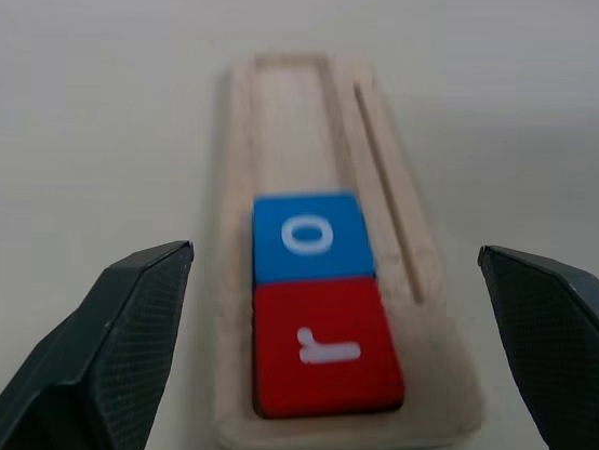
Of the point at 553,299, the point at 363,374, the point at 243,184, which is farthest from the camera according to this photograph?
the point at 243,184

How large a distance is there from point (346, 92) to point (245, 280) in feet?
0.384

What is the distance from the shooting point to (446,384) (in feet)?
0.347

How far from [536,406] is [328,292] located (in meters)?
0.053

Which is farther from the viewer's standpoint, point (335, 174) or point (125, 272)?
point (335, 174)

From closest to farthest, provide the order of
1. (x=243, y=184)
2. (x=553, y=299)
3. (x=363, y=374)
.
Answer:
(x=553, y=299)
(x=363, y=374)
(x=243, y=184)

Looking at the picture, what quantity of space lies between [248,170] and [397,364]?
9.9 centimetres

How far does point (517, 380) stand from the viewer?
0.086 m

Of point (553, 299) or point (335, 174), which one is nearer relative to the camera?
point (553, 299)

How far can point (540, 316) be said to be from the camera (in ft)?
0.251

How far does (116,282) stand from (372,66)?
0.619 ft

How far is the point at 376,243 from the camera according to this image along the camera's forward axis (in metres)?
0.142

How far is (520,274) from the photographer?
0.279ft

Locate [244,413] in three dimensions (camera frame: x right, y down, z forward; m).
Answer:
(-0.013, 0.044, 0.100)

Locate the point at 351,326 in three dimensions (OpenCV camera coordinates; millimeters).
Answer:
(13, 25, 106)

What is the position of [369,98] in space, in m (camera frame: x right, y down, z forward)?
(0.033, -0.059, 0.200)

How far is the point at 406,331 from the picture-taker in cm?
11.8

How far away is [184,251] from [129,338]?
0.104 feet

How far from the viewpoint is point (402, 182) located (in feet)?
0.533

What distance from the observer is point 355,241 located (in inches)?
4.87

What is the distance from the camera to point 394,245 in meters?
0.143

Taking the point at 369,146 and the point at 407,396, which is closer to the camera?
the point at 407,396

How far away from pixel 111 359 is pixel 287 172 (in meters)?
0.117
